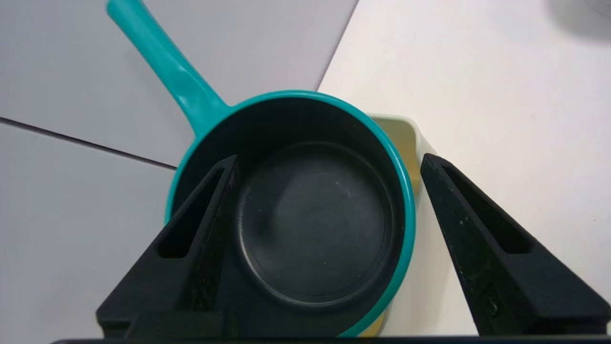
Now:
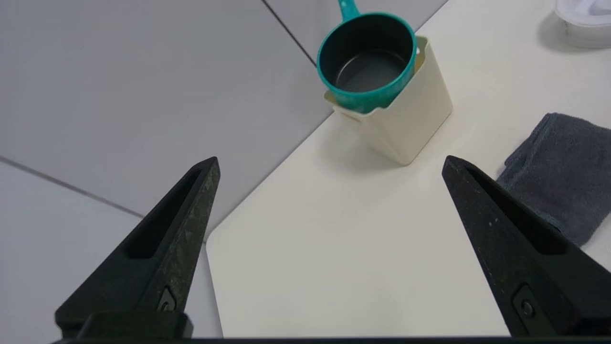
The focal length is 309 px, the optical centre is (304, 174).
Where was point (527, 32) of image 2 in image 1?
[522, 25]
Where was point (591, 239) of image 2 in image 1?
out of view
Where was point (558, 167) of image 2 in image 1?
out of view
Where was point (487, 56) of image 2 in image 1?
[472, 80]
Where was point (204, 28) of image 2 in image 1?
out of view
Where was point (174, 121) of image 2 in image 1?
out of view
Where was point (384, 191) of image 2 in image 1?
out of view
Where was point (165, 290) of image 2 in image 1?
on the gripper
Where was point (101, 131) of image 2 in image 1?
out of view
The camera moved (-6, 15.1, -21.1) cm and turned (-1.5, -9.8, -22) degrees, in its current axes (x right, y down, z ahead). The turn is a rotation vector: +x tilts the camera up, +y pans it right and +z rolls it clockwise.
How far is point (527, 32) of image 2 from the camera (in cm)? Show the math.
Match in image 1: (522, 25)
Lens distortion: small
With the camera's turn undone = (522, 25) rotated by (1.5, 9.8, 22) degrees = (668, 110)
Disparity in x = 668 - 527 = 141 px
Pixels from centre = 668 - 304 = 364 px
Depth = (focal length * move right - pixels from centre * move ahead) / disparity = (309 * (-6) - 364 * (-21.1)) / 141 = (-1854 - (-7680.4)) / 141 = 5826.4 / 141 = 41.3 cm
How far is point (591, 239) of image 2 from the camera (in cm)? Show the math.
Match in image 1: out of view, so can't triangulate
Depth: about 27.4 cm
